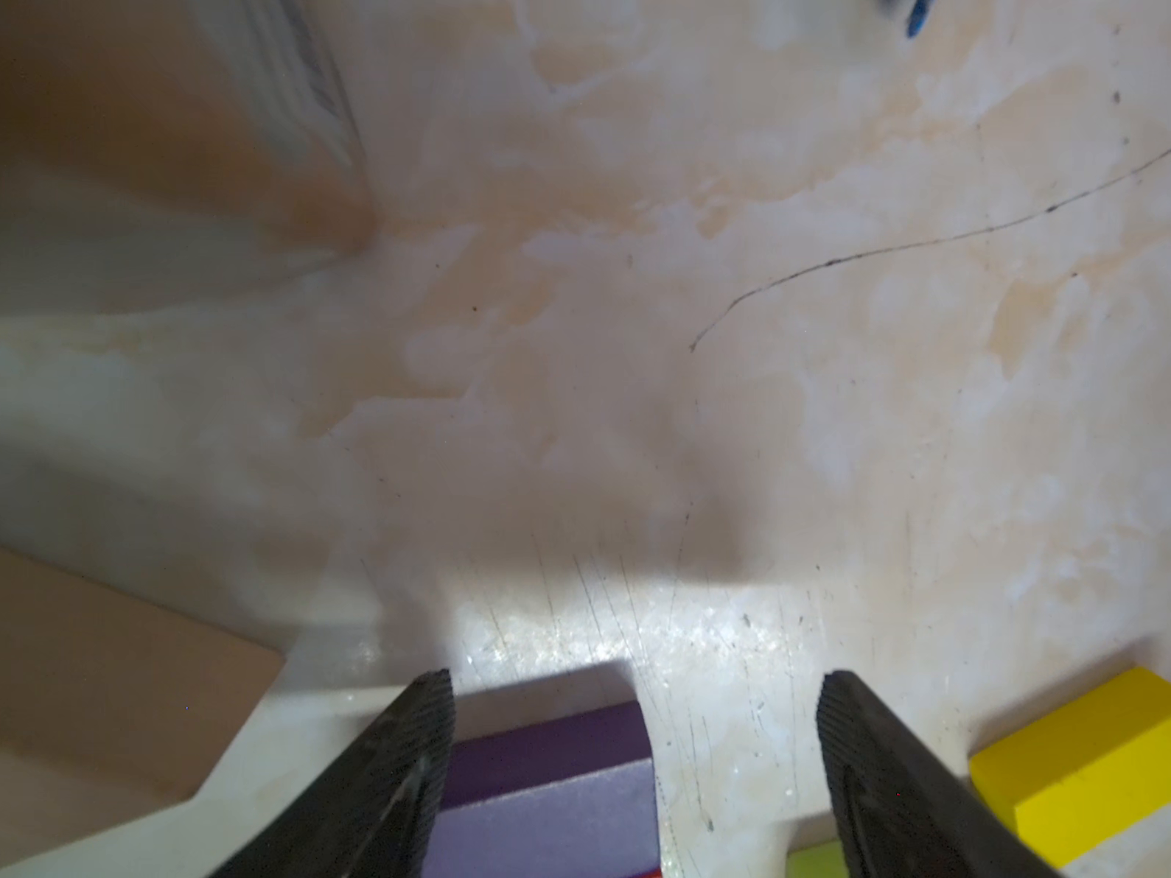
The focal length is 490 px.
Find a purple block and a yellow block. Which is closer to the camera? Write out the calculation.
Purple block: pixel (547, 815), depth ≈ 9.8 cm
Yellow block: pixel (1107, 759), depth ≈ 13.1 cm
Depths: 9.8 < 13.1
Closer to the camera: purple block
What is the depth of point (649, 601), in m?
0.11
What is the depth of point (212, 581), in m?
0.09
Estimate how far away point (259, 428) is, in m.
0.09
